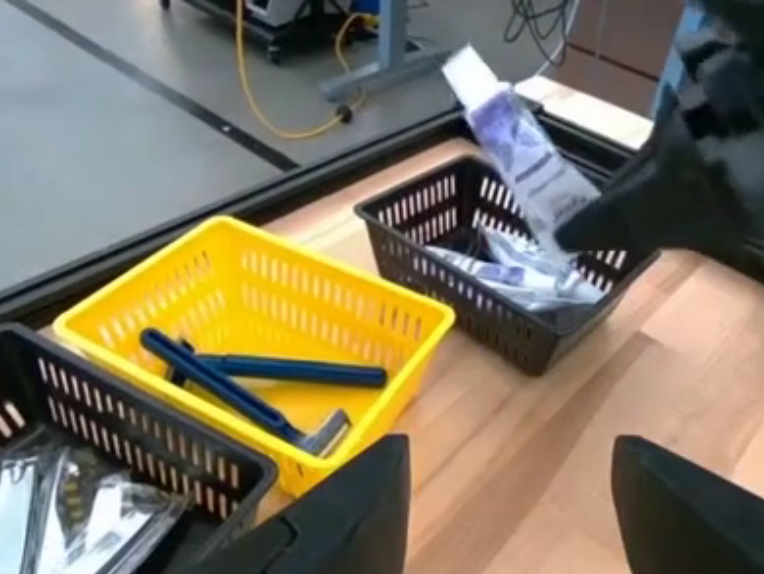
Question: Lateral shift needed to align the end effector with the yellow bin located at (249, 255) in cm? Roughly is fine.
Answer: The lateral shift required before the jaws line up with the yellow bin located at (249, 255) is 13 centimetres to the left.

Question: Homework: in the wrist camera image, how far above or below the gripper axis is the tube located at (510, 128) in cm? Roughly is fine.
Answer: According to the wrist camera, the tube located at (510, 128) sits relative to the claw's center line at 6 centimetres up.

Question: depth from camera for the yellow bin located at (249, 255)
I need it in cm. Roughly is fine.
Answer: The depth of the yellow bin located at (249, 255) is 35 centimetres.

